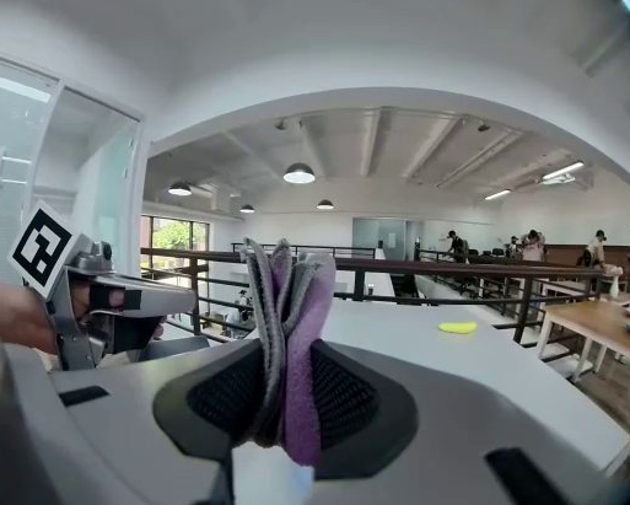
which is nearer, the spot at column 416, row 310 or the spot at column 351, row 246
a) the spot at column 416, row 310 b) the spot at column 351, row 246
a) the spot at column 416, row 310
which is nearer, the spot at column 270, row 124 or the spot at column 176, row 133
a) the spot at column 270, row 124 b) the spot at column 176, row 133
b) the spot at column 176, row 133
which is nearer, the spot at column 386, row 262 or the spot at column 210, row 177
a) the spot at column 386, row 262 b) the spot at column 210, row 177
a) the spot at column 386, row 262
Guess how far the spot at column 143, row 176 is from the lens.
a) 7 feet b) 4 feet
b) 4 feet
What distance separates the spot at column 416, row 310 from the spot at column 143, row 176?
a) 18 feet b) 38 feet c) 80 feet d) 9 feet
d) 9 feet
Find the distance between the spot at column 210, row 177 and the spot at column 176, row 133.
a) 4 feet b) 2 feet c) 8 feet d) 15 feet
d) 15 feet
